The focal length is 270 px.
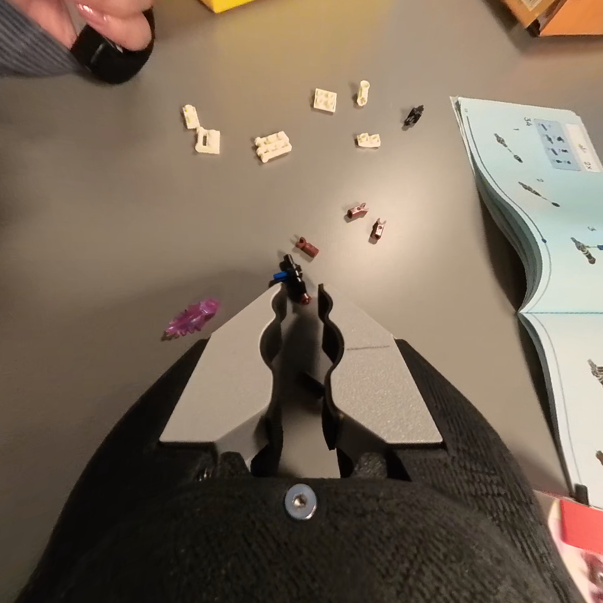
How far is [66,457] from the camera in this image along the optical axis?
4.58 inches

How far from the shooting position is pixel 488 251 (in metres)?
0.188

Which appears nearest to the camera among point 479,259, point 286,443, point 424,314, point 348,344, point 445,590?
point 445,590

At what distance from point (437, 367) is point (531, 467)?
0.070 m

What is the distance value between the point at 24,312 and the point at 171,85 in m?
0.171

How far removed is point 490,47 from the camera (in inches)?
10.68

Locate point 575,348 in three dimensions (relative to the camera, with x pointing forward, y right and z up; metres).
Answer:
(0.163, 0.165, -0.028)

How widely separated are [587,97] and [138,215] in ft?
1.345

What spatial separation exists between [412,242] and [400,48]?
0.196 m

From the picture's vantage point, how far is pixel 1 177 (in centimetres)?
15.5

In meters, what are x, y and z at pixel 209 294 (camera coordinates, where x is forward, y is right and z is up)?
(0.150, -0.050, 0.004)

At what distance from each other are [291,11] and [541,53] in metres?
0.252

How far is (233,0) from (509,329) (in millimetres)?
318

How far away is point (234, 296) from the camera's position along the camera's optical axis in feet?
0.497

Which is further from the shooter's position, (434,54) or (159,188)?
(434,54)

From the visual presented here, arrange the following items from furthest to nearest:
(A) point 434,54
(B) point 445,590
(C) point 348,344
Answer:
1. (A) point 434,54
2. (C) point 348,344
3. (B) point 445,590

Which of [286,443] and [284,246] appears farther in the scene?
[284,246]

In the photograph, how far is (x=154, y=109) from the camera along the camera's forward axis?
0.610 feet

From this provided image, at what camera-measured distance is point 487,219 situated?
7.80 inches

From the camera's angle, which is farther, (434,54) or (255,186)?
(434,54)

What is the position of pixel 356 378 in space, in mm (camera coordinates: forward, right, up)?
(80, 16, -23)

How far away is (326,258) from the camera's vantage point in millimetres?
168

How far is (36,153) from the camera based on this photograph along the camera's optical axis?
163 millimetres
